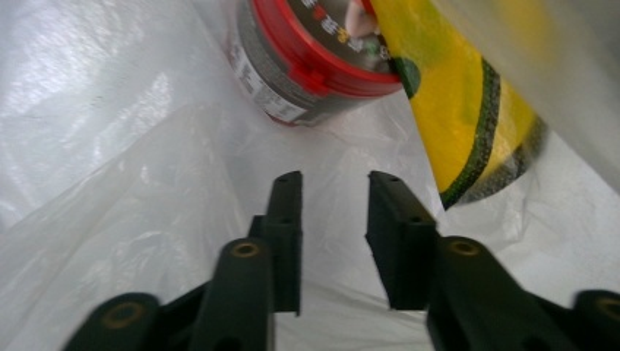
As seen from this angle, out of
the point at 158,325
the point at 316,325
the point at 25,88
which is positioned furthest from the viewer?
the point at 316,325

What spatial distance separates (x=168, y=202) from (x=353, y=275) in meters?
0.10

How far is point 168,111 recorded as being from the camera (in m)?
0.14

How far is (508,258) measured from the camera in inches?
8.05

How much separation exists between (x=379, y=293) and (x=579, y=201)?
174 mm

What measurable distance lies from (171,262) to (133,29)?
0.312 feet

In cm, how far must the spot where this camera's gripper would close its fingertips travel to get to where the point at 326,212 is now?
4.8

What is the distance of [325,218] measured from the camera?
0.16 metres

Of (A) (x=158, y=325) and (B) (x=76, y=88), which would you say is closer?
(A) (x=158, y=325)

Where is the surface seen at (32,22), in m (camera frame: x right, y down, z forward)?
(-0.104, -0.057, 0.119)

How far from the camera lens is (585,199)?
0.755ft

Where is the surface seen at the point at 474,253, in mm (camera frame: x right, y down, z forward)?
(36, 17, 69)

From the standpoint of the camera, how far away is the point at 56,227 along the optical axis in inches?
4.79

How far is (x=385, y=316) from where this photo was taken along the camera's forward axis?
17.1cm

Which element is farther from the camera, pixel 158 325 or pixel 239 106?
pixel 239 106

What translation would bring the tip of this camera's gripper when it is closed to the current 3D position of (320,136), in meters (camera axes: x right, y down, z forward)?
(-0.003, -0.026, 0.045)

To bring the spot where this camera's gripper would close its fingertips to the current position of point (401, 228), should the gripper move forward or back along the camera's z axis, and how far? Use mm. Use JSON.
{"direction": "back", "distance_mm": 37}

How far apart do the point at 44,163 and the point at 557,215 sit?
29.4 centimetres

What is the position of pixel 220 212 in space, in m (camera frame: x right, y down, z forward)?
(-0.039, 0.016, 0.138)

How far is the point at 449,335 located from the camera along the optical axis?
6.5 cm

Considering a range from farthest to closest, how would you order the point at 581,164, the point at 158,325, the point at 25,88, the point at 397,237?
the point at 581,164, the point at 25,88, the point at 397,237, the point at 158,325

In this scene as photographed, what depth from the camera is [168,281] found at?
0.12m

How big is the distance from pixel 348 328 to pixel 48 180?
14.9 centimetres

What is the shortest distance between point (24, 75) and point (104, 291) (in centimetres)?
8.6

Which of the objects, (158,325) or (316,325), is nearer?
(158,325)

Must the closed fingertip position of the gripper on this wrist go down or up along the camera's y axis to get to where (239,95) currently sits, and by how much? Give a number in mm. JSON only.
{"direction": "up", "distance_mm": 43}

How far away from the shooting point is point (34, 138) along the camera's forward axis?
0.12 metres
